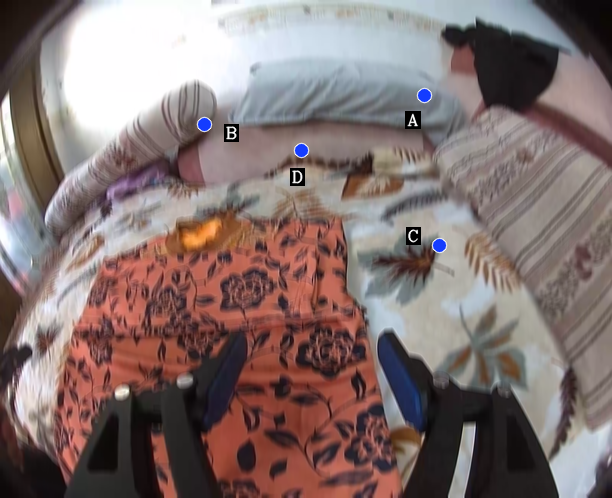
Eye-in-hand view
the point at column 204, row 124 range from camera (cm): 47.1
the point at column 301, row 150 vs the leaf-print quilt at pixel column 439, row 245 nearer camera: leaf-print quilt at pixel column 439, row 245
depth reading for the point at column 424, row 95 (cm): 40.9
